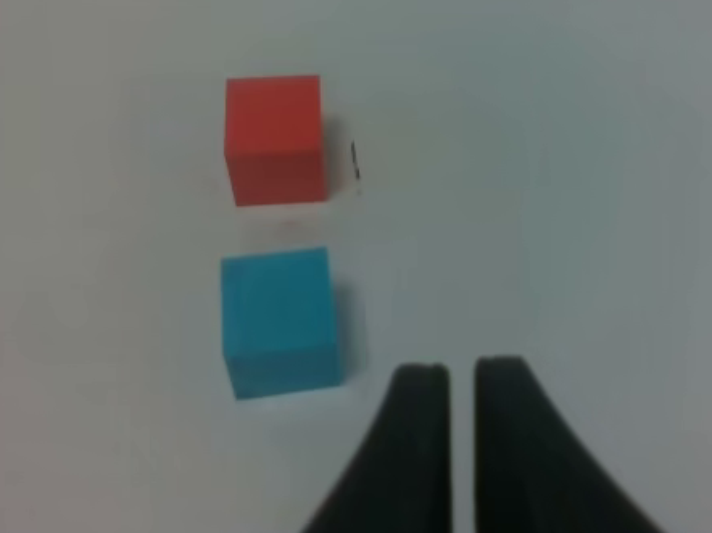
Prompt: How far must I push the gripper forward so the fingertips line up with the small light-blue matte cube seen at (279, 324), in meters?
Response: 0.199

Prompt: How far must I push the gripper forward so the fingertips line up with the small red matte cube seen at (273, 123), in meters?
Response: 0.274

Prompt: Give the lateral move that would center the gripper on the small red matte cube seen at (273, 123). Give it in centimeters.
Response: 6.1 to the left

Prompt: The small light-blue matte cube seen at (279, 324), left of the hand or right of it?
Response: left

